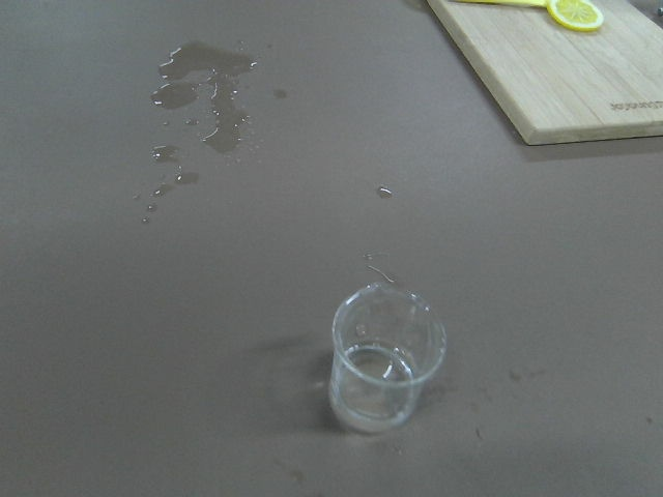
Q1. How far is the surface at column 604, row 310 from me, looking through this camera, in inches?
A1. The surface at column 604, row 310 has a depth from the camera of 11.8 in.

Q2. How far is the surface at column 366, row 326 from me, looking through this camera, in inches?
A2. The surface at column 366, row 326 has a depth from the camera of 11.0 in.

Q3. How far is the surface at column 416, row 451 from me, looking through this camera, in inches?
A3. The surface at column 416, row 451 has a depth from the camera of 9.3 in.

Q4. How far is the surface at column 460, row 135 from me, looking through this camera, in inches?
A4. The surface at column 460, row 135 has a depth from the camera of 16.0 in.

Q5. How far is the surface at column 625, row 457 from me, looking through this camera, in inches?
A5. The surface at column 625, row 457 has a depth from the camera of 9.5 in.

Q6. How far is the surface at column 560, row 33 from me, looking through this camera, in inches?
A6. The surface at column 560, row 33 has a depth from the camera of 19.7 in.

